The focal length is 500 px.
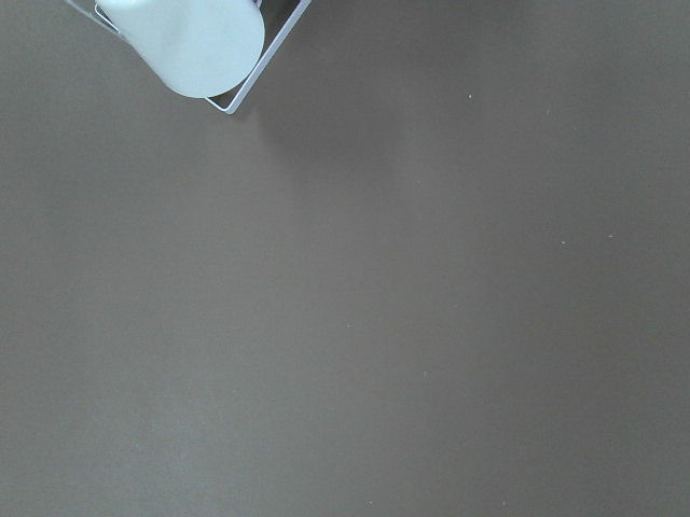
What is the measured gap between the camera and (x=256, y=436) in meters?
0.430

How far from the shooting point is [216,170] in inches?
16.09

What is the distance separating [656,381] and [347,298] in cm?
25.4

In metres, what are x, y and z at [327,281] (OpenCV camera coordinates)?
(-0.015, 0.017, 0.411)

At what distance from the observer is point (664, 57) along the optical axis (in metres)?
0.371

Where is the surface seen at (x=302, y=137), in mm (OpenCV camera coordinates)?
(-34, -99, 400)

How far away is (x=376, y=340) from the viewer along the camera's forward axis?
1.354 feet

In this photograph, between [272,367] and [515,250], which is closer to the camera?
[515,250]

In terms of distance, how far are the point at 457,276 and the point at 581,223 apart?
10.3 cm

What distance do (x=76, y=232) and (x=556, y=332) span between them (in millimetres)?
405

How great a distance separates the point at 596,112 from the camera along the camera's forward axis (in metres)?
0.379

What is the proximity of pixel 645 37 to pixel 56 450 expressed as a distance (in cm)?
59.2

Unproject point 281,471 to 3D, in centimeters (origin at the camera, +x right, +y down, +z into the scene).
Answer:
(-5.5, 18.1, 43.2)

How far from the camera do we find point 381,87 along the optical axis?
0.391 metres

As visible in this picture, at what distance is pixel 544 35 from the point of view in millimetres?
376

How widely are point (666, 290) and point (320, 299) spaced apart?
27.1 cm

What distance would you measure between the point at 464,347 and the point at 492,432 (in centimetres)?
7.5

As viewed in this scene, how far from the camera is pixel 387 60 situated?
388 mm

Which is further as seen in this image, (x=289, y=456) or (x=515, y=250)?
(x=289, y=456)

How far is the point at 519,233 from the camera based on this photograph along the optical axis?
39.4 cm

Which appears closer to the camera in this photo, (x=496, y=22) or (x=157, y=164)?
(x=496, y=22)
